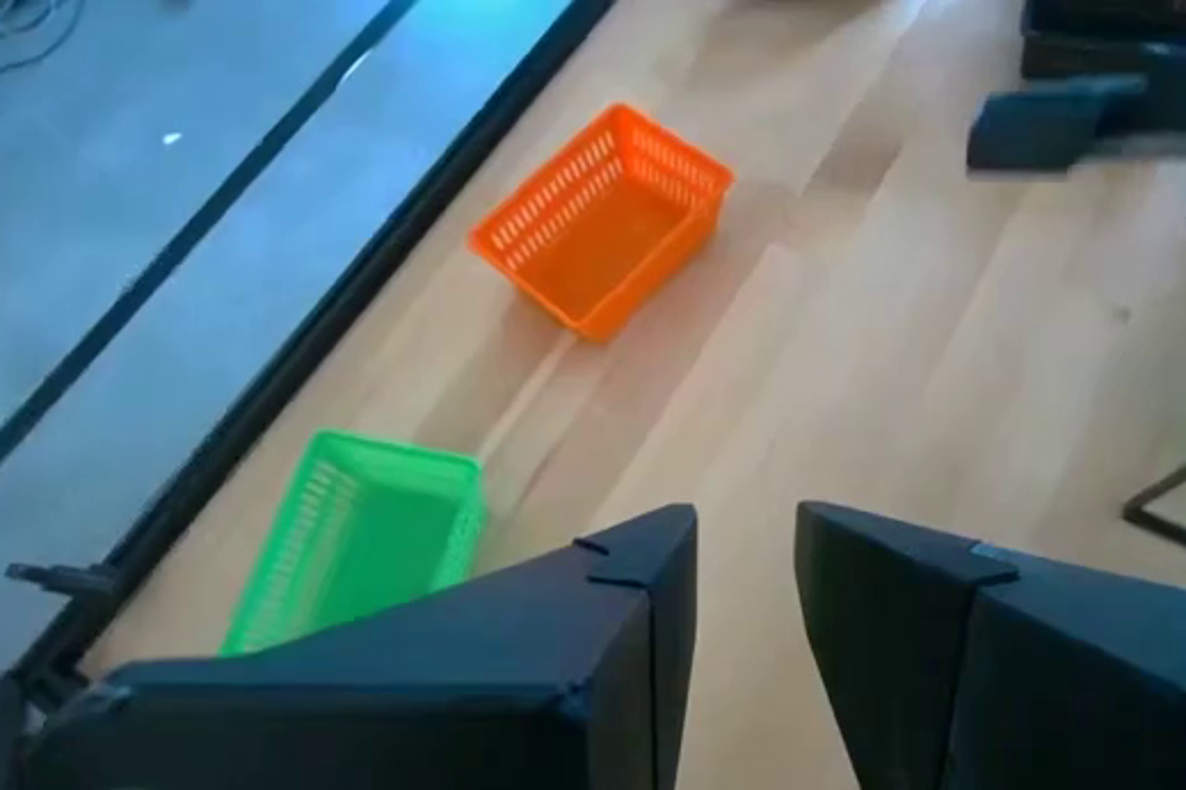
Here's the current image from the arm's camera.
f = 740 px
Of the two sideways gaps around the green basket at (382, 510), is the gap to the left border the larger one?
no
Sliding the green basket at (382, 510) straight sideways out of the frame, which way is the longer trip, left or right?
right
